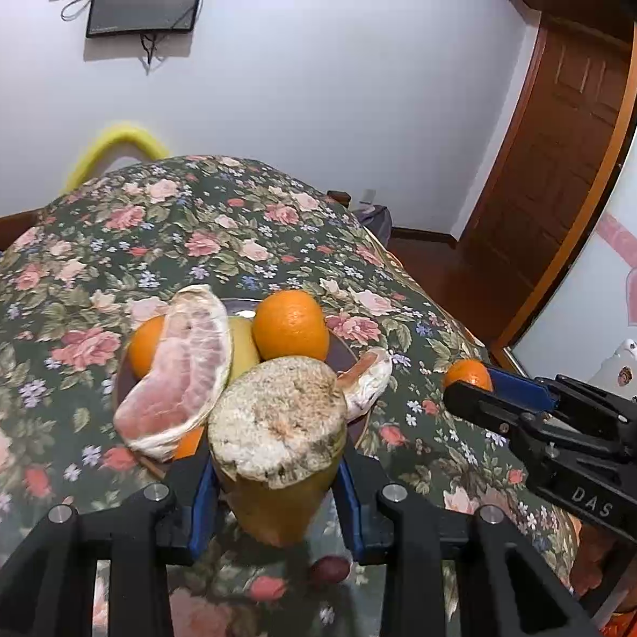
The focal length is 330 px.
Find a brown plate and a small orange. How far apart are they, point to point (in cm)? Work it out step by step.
Brown plate: pixel (340, 360), depth ≈ 27.7 cm
Small orange: pixel (290, 326), depth ≈ 23.4 cm
Gap in the image plane ≈ 5.2 cm
Depth gap = 27.7 − 23.4 = 4.3 cm
Straight-line distance = √(gap in the image plane² + depth gap²) = √(5.2² + 4.3²) = 6.7 cm
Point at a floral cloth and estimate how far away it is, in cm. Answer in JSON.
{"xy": [42, 371], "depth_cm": 21.9}
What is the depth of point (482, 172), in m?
1.672
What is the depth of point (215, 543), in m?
0.172
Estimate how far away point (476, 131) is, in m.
1.446
